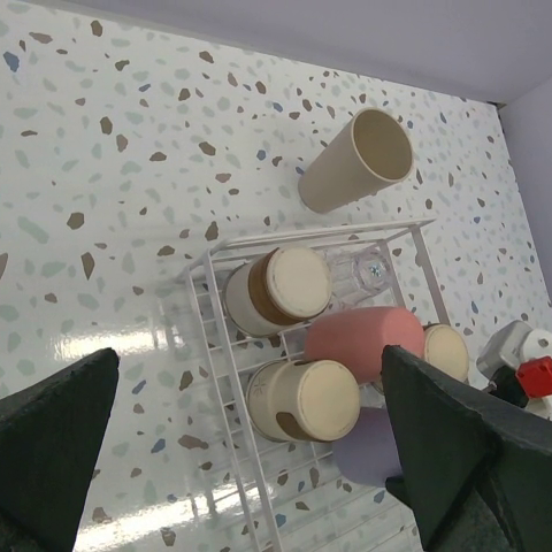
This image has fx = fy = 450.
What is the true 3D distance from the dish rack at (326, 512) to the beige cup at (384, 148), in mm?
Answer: It's about 412 millimeters.
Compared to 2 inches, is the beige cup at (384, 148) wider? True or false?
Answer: true
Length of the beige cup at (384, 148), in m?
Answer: Roughly 0.136 meters.
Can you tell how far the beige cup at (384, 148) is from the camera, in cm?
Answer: Looks like 51.8 centimeters.
